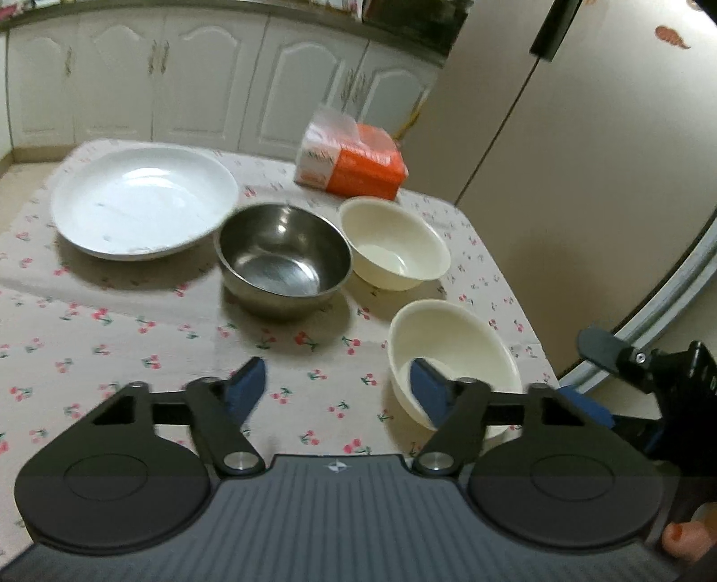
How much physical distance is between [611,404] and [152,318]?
1.549ft

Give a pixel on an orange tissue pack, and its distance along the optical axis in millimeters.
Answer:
(354,154), 352 millimeters

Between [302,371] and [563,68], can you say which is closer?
[302,371]

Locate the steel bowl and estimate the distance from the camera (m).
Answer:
(282, 259), 0.269 m

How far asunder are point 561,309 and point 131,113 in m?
1.471

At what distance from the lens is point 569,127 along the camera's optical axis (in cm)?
46.3

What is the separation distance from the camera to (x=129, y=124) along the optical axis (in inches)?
39.67

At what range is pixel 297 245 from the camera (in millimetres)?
273

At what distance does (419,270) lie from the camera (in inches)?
12.27

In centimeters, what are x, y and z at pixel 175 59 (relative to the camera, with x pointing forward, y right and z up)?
(89.2, -60.8, 80.6)

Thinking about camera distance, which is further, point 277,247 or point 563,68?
point 563,68

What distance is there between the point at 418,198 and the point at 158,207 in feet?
1.065

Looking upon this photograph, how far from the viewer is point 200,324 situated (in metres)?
0.210

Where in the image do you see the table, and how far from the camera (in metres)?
(135, 322), 0.191 metres

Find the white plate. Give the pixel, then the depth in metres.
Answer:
(144, 201), 0.255 metres

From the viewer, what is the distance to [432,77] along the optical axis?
1.160 metres

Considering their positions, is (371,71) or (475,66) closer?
(475,66)

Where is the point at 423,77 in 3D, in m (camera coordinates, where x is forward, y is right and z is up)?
(1.157, 0.316, 0.843)

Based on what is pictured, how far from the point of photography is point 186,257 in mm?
243

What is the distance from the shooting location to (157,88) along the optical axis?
0.948m

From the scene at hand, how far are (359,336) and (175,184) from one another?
0.223 m
